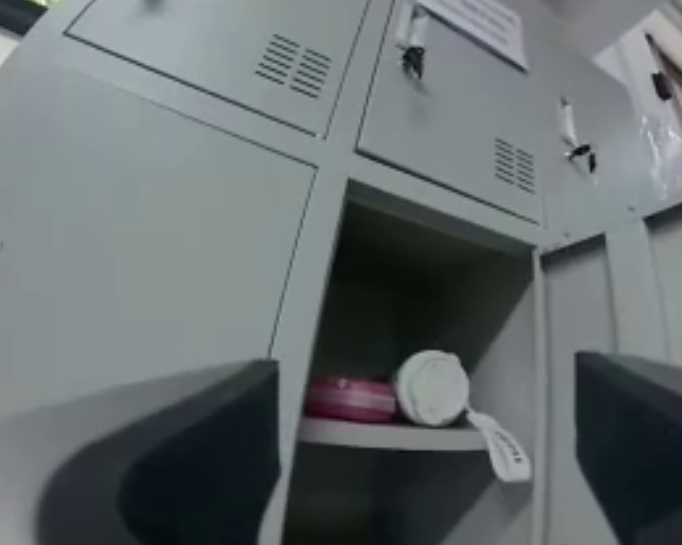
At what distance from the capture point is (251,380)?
8.6 centimetres

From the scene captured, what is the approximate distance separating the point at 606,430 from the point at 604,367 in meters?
0.014

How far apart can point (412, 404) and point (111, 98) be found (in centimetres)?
41.4

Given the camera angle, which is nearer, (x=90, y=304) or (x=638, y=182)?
(x=90, y=304)

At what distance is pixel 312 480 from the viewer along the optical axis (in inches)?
25.61

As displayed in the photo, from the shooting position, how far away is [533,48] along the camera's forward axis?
0.528 metres

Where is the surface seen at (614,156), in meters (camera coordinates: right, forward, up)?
(0.458, 0.541, 0.180)

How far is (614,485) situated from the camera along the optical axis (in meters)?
0.068

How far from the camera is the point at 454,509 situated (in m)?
0.472

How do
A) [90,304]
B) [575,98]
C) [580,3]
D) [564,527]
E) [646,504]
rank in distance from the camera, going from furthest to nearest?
[580,3] → [575,98] → [564,527] → [90,304] → [646,504]

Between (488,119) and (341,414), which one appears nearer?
(341,414)

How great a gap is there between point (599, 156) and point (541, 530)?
0.524 m

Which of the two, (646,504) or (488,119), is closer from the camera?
(646,504)

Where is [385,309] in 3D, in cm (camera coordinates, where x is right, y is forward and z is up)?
(7.6, 70.1, -6.5)

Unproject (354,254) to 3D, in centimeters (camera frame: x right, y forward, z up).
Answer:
(1.7, 55.0, 2.5)

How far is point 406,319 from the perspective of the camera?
704mm

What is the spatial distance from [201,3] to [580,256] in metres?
0.471

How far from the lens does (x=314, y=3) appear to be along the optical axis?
1.261 feet

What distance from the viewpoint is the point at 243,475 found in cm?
8.0

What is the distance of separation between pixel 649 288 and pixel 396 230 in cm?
26.6

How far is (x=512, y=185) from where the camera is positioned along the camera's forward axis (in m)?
0.429

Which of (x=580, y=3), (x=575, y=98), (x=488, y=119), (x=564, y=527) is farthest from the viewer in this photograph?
(x=580, y=3)

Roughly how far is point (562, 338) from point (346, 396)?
0.746 feet
